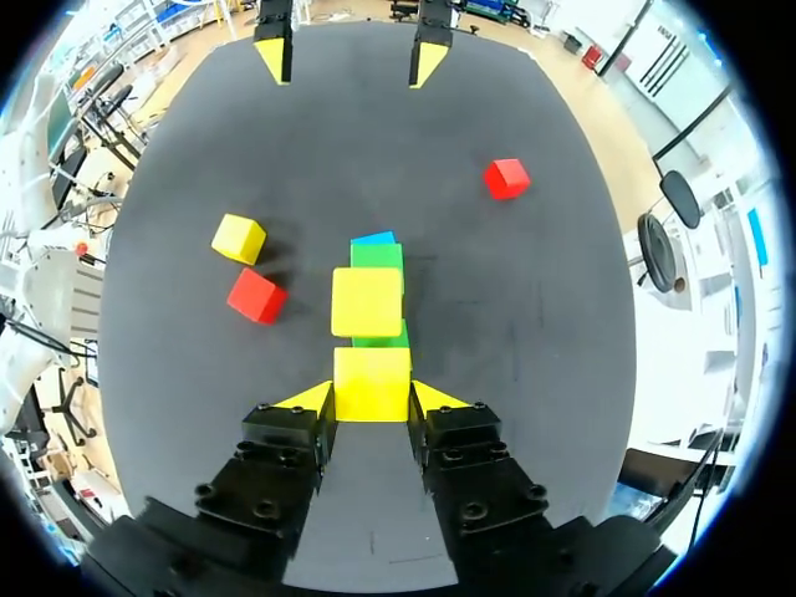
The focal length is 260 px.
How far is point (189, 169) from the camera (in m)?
0.220
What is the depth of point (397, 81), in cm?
25.9
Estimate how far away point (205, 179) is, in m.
0.218
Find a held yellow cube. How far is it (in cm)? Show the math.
Position in the image: (372, 377)
Edges: (333, 384), (409, 384)
Apparent span = 409 − 333 = 76 px
Real span ≈ 2.9 cm
Depth = focal length × real span / apparent span = 260 × 2.9 / 76 = 9.9 cm
